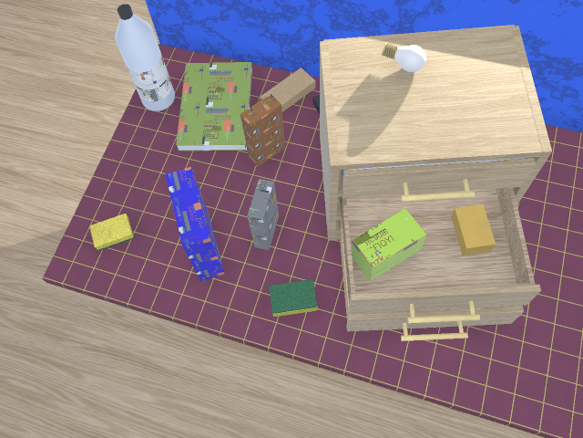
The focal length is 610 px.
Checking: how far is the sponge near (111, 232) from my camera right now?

1.39 meters.

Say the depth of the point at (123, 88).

2.68 meters.

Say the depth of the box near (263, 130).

1.36 meters.

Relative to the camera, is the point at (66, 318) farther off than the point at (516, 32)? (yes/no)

Yes.

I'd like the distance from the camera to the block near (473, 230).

1.21 meters.

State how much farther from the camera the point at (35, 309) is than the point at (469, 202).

0.98 meters.

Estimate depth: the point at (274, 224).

1.38 meters.

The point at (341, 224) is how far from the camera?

1.31 meters.

